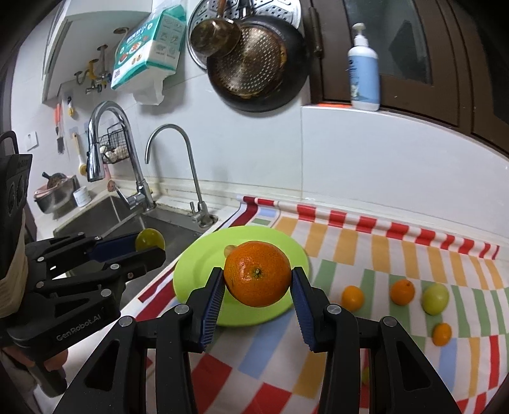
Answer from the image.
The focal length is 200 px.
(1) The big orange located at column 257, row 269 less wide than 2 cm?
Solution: Nope
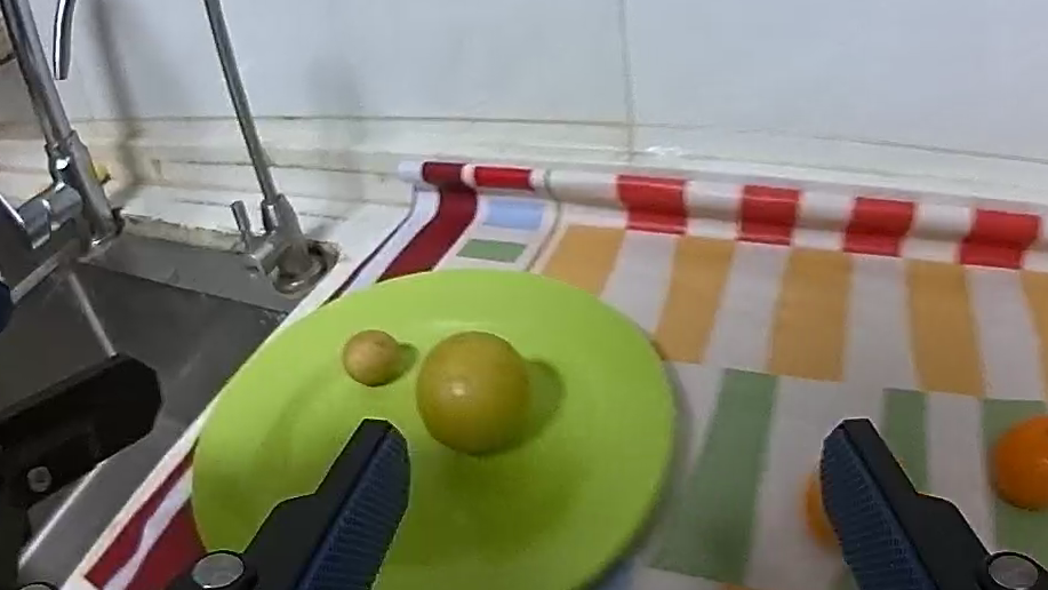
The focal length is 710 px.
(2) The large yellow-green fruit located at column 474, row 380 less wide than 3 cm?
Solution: Nope
